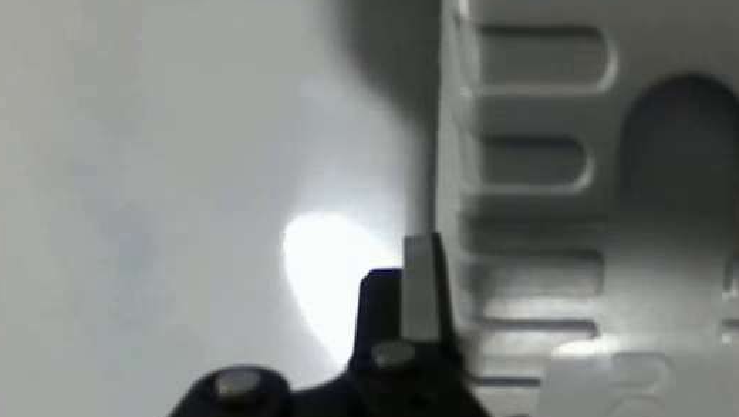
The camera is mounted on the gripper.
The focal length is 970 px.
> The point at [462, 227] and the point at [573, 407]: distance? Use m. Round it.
0.03 metres
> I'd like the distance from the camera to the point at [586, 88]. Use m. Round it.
0.12 metres
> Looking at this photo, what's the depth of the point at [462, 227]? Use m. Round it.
0.13 metres
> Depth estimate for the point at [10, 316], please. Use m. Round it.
0.21 metres
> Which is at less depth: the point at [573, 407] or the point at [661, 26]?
The point at [661, 26]
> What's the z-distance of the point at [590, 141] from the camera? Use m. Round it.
0.12 metres
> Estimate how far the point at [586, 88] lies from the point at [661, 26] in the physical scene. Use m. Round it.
0.01 metres
